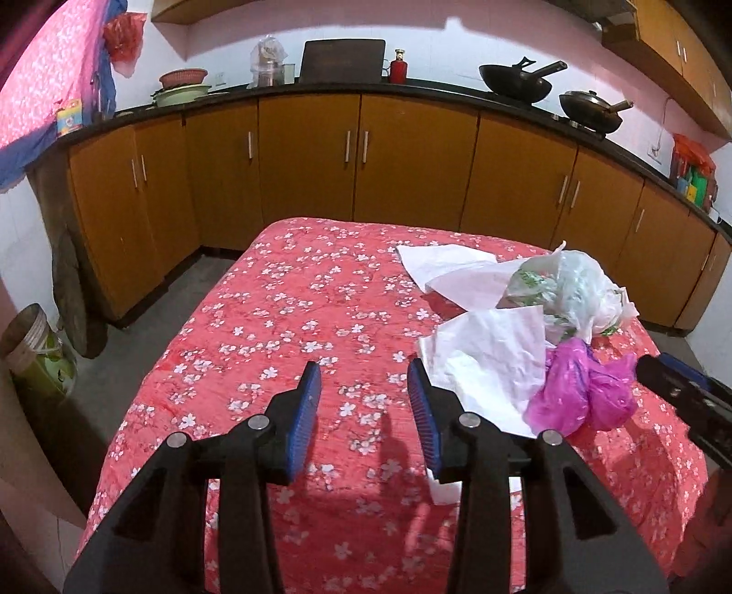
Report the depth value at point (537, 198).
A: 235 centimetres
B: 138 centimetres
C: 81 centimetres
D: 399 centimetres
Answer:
C
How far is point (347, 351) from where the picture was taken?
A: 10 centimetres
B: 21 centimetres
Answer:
B
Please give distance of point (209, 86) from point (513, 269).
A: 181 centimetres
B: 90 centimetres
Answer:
A
